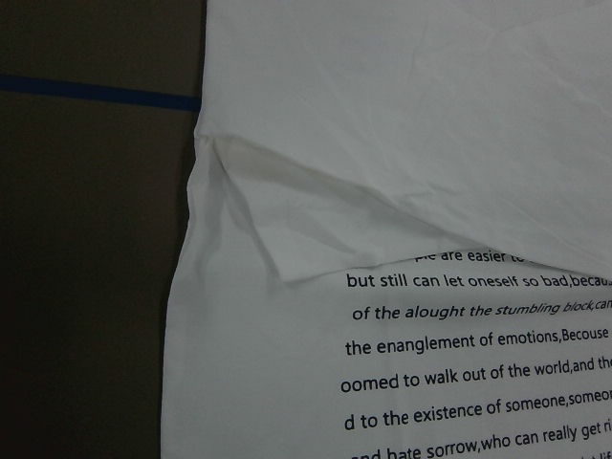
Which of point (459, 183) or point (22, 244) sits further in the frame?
point (459, 183)

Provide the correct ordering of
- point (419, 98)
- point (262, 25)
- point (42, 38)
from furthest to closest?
point (419, 98), point (262, 25), point (42, 38)

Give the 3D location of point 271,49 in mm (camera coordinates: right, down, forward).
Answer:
(-25, -128, 310)

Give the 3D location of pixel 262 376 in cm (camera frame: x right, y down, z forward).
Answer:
(-2.7, 8.7, 26.9)

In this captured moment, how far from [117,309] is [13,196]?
8.7 cm

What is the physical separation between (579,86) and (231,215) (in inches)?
12.56

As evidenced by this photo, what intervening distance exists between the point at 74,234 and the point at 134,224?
33 millimetres

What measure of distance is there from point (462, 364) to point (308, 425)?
115 millimetres

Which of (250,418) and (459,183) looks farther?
(459,183)

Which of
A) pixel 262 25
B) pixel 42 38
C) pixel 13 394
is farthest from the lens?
pixel 262 25

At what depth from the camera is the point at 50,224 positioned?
0.255 meters

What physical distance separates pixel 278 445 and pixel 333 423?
3.6 centimetres

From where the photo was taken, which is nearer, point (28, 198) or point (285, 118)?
point (28, 198)

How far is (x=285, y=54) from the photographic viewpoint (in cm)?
31.3

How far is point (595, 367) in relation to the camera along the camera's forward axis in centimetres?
33.5

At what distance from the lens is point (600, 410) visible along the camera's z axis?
0.329 meters

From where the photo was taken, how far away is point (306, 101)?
0.310m

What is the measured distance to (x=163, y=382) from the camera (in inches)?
10.02

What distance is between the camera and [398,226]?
30.9 cm

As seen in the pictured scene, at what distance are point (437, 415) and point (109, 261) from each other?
0.755ft

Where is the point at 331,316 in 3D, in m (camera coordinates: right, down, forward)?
(0.016, 0.054, 0.287)

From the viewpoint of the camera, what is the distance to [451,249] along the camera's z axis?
31.8 centimetres

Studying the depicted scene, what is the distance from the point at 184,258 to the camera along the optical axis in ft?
0.884
